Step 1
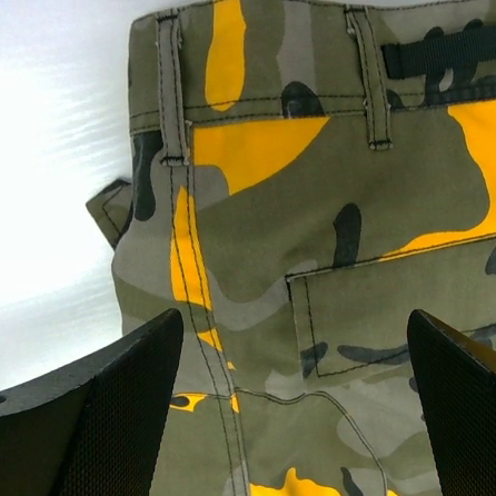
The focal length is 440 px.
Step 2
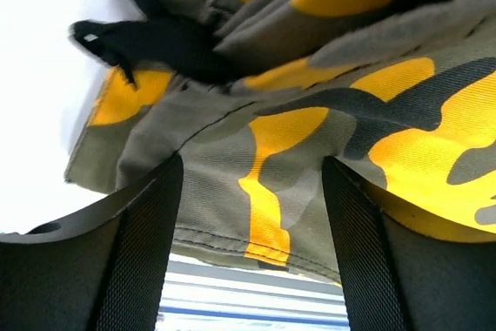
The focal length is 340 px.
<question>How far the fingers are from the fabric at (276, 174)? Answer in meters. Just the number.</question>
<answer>0.013</answer>
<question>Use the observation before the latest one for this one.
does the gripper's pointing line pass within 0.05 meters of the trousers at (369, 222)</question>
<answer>yep</answer>
